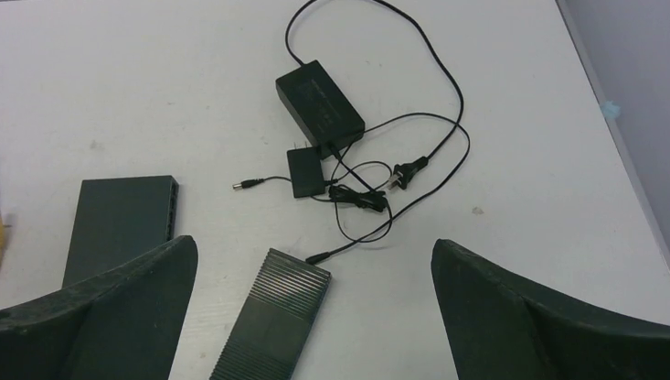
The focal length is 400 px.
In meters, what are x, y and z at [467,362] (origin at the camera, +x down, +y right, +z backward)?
(0.049, 0.038, -0.114)

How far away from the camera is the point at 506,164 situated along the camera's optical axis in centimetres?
46.4

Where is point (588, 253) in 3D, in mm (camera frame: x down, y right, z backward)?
(66, 266, -423)

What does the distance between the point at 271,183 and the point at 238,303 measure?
136 millimetres

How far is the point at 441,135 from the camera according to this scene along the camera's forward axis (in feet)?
1.57

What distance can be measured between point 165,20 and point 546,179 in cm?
53.5

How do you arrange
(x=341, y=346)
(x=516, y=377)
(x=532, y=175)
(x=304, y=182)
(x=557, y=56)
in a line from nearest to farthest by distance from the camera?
(x=516, y=377) → (x=341, y=346) → (x=304, y=182) → (x=532, y=175) → (x=557, y=56)

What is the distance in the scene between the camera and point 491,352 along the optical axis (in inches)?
3.90

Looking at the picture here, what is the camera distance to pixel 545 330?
0.250ft

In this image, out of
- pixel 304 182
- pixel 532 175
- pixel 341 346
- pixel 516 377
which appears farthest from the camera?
pixel 532 175

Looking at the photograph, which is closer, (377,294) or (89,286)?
(89,286)

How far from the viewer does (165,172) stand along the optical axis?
0.46m

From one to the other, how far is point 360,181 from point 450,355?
19.3 cm

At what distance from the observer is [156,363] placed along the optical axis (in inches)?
4.29

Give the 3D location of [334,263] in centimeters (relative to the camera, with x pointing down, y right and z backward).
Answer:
(7.7, -0.1, -41.6)

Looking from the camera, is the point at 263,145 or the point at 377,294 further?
the point at 263,145

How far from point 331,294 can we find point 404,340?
0.274ft

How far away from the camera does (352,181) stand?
0.45 metres

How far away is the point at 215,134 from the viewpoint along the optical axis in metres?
0.48

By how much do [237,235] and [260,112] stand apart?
0.16 m

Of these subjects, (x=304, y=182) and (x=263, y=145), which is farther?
(x=263, y=145)

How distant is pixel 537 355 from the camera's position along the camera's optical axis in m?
0.08

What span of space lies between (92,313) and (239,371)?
1.003 ft
